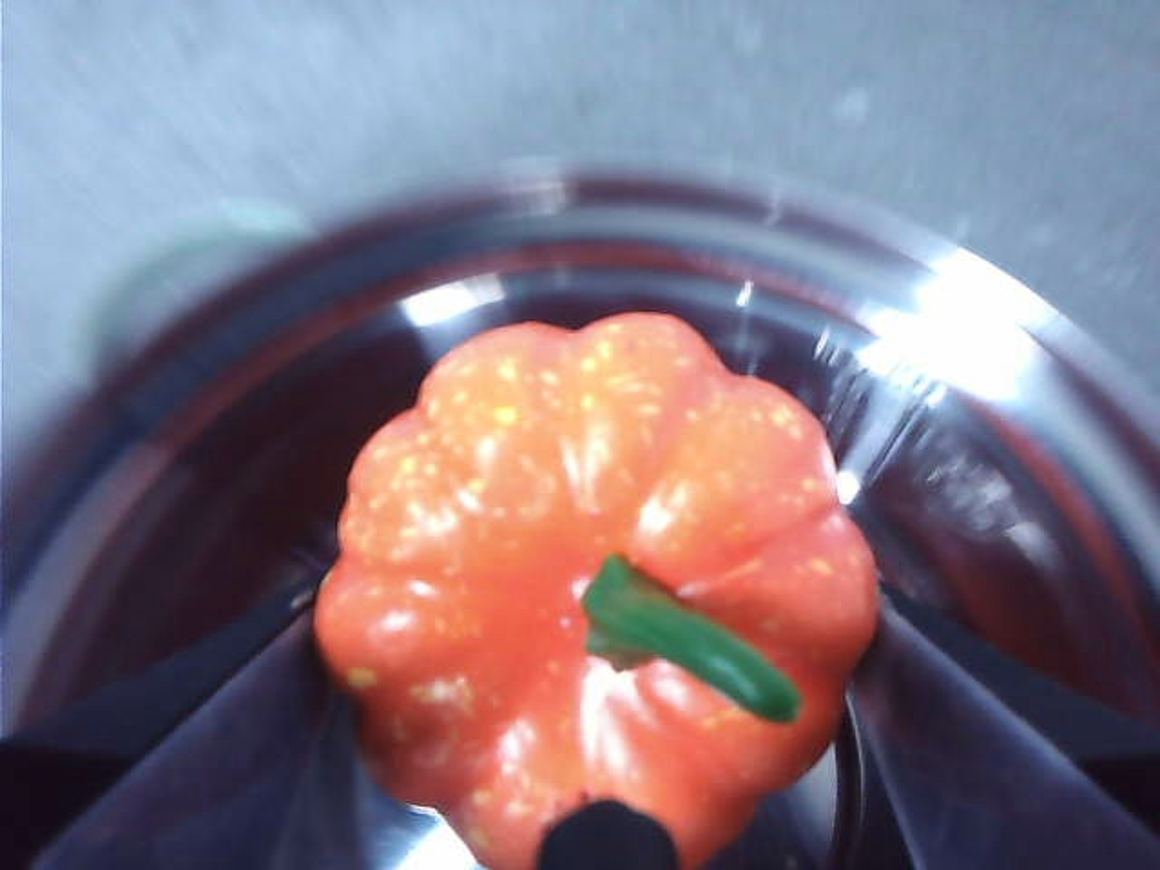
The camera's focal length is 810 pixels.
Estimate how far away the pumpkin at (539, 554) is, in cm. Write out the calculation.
Actual span ≈ 7.1 cm
Endpoints: (378, 431), (812, 764)
Apparent span = sqrt((812 - 378)^2 + (764 - 431)^2) = 547 px
Depth = focal length * actual span / apparent span = 810 * 7.1 / 547 = 10.5 cm
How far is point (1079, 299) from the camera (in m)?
0.32
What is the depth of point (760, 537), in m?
0.10
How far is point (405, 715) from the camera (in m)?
0.10
